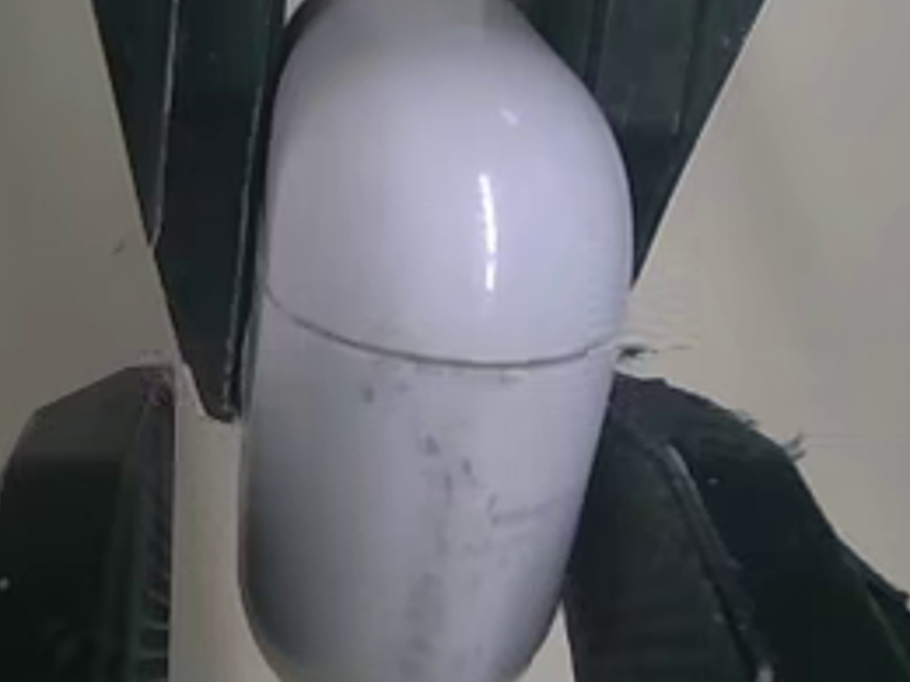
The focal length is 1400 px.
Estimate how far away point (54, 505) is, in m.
0.07
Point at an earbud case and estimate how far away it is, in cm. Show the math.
Pixel: (421, 372)
Opposite edges: (252, 328), (614, 367)
Apparent size = √((614 − 252)² + (367 − 328)²) = 364 px
Real size ≈ 2.0 cm
Distance from the camera = focal length × real size ÷ apparent size = 1400 × 2.0 ÷ 364 = 7.7 cm
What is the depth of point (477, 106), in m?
0.07
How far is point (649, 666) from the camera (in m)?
0.07
